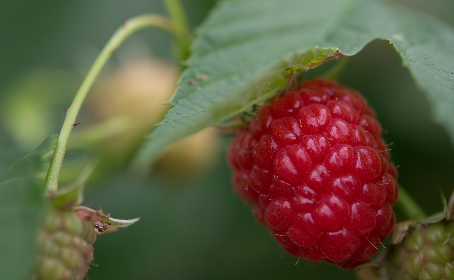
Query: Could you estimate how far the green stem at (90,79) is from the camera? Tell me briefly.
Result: Looks like 8.1 cm.
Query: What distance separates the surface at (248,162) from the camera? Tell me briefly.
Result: 8.1 cm, roughly.
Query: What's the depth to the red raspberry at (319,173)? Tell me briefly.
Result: It's roughly 7.4 cm from the lens.
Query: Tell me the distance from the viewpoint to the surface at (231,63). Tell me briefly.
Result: The camera is 8.9 cm from the surface at (231,63).
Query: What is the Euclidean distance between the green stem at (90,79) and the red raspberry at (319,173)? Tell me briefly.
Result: Looks like 2.9 cm.
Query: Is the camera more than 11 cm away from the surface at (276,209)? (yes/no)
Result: No.
